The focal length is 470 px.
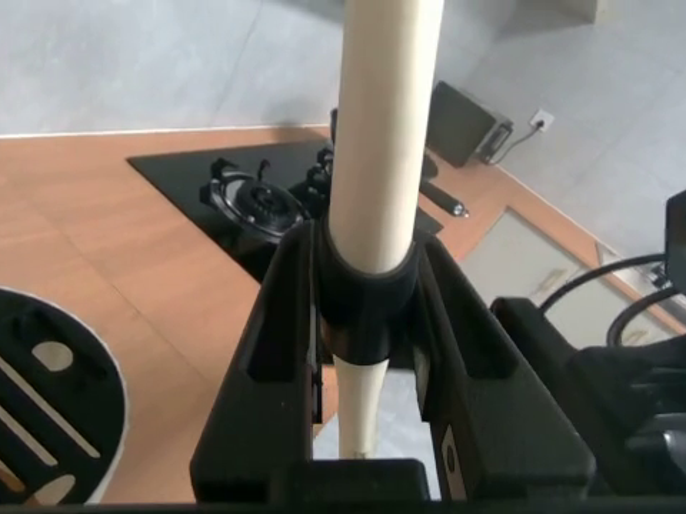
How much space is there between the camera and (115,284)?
52.6 cm

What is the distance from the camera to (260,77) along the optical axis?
1047mm

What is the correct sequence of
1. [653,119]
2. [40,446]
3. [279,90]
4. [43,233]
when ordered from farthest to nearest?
[653,119]
[279,90]
[43,233]
[40,446]

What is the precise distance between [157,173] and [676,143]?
64.37 inches

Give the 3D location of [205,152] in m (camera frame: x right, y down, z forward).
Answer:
(-0.276, -0.210, 0.912)

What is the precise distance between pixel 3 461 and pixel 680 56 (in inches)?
74.20

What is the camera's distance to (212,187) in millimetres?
774

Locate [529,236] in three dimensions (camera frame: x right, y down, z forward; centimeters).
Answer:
(61.0, -6.8, 152.9)

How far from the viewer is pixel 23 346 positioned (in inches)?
8.45

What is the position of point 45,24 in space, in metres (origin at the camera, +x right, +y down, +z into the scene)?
(-0.385, -0.301, 0.575)

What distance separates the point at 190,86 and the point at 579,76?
137.9 centimetres

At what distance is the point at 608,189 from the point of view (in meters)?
1.678

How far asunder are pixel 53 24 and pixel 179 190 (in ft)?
0.916

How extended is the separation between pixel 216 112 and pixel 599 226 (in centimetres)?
144.1

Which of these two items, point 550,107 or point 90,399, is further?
point 550,107

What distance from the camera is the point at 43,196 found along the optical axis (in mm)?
568

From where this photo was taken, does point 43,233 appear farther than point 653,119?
No

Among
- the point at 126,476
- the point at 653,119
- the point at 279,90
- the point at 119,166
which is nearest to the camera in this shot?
the point at 126,476

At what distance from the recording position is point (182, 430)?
0.438m

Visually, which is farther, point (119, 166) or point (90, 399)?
point (119, 166)

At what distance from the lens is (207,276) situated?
24.91 inches

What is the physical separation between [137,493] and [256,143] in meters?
0.869

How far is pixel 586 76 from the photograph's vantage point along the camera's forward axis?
1.619m
